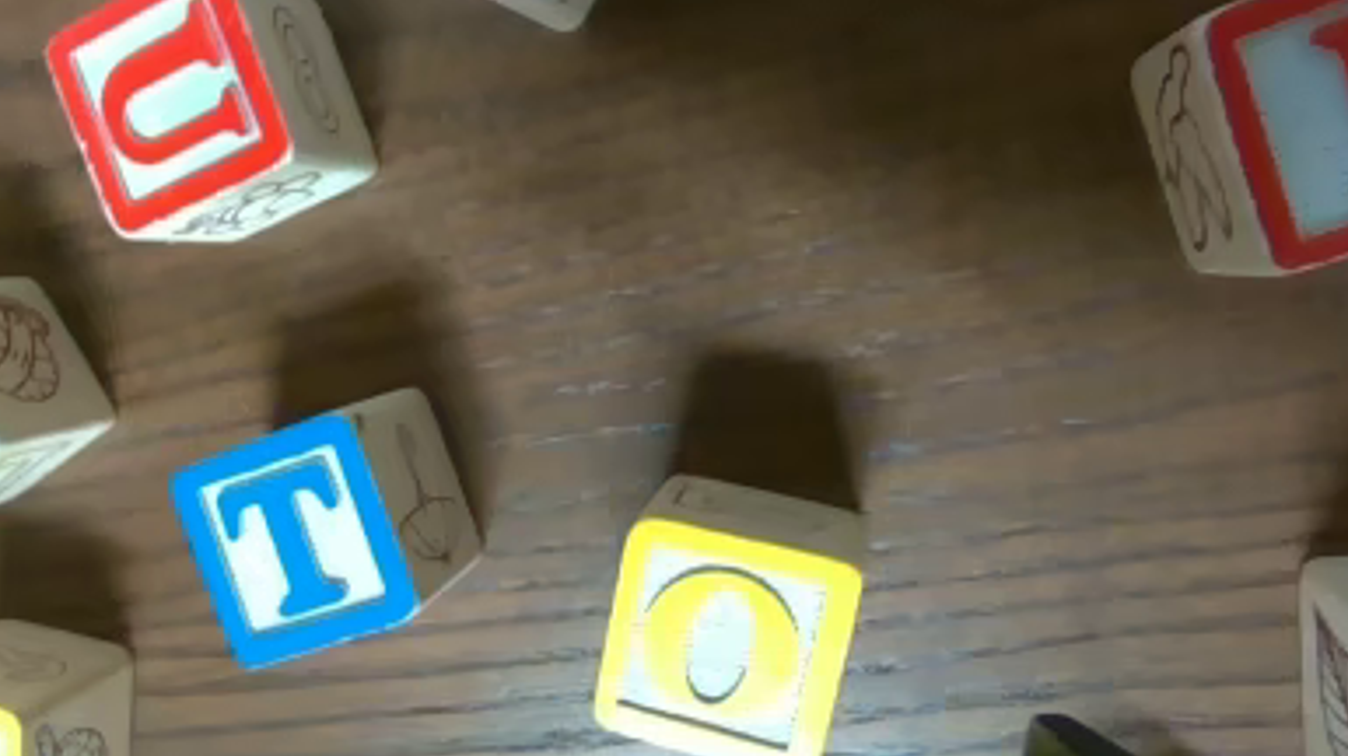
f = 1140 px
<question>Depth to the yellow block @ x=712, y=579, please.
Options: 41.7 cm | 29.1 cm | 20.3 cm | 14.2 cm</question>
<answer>14.2 cm</answer>
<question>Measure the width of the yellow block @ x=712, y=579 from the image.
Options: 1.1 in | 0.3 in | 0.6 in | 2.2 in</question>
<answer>1.1 in</answer>
